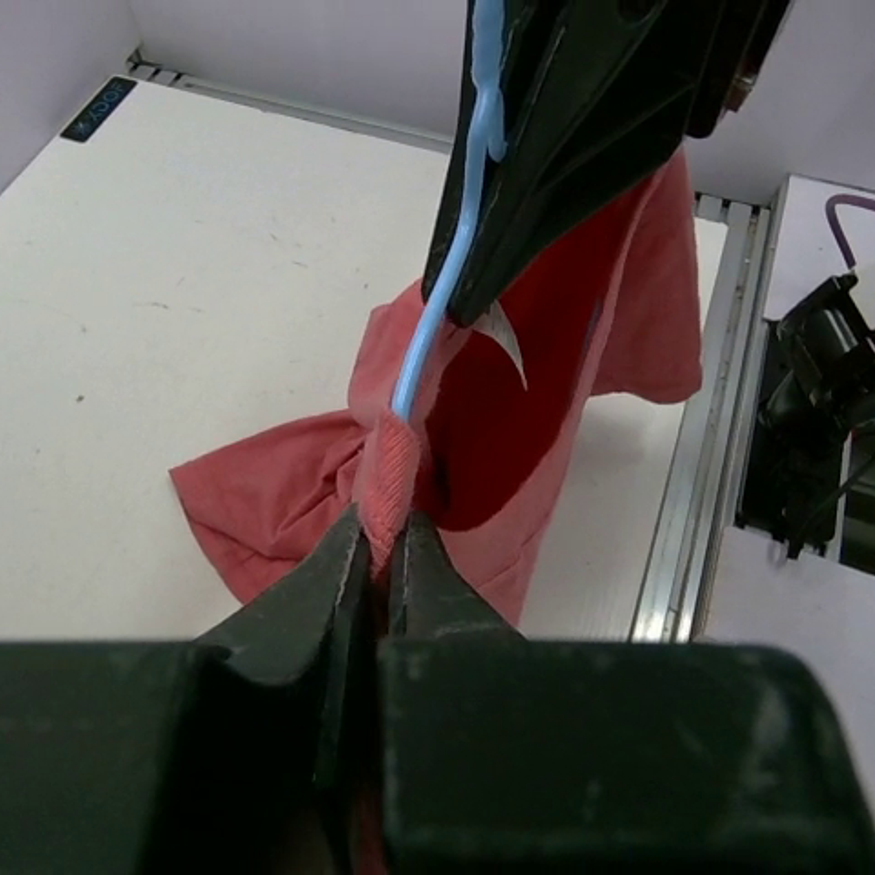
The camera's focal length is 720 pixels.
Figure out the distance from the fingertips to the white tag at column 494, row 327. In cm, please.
7.7 centimeters.

